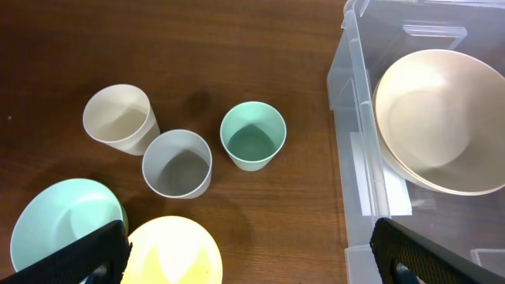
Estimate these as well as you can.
Comparing the green cup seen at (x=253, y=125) with the container seen at (x=391, y=28), the object farther away from the gripper's fingertips is the container.
Compared with the jaws, the yellow bowl seen at (x=174, y=256) is further to the left in the image.
Considering only the image's vertical axis, the way the yellow bowl seen at (x=174, y=256) lies from the container seen at (x=391, y=28) is down.
